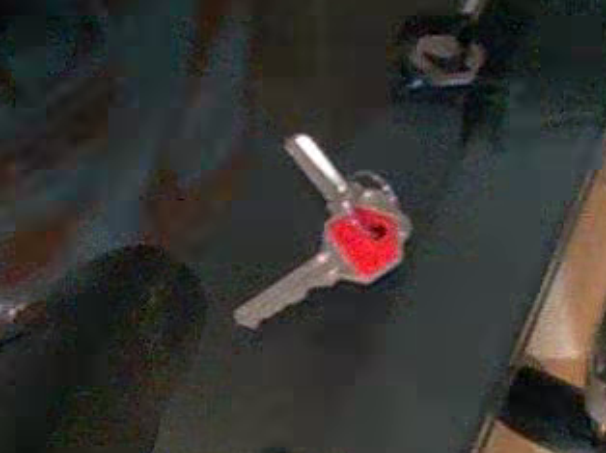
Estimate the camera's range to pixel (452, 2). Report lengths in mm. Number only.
268

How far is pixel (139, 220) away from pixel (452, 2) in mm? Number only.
128

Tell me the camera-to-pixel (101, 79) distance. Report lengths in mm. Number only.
262

